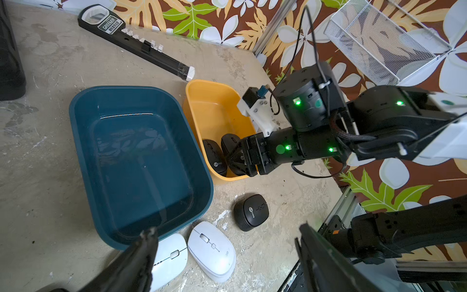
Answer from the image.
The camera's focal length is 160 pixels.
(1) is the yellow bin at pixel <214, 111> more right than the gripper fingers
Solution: no
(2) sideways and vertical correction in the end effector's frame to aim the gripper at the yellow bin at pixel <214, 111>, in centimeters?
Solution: left: 4.8 centimeters / down: 4.6 centimeters
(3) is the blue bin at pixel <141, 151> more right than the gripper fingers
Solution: no
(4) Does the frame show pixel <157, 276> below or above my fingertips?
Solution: below
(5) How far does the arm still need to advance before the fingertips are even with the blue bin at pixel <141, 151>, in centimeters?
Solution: 20.9 centimeters
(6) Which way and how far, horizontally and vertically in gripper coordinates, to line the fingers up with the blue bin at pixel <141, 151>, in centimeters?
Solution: left: 17.2 centimeters / down: 6.6 centimeters
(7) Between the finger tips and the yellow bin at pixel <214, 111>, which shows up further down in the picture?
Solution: the finger tips
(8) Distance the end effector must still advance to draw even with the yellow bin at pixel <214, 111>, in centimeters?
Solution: 39.2 centimeters
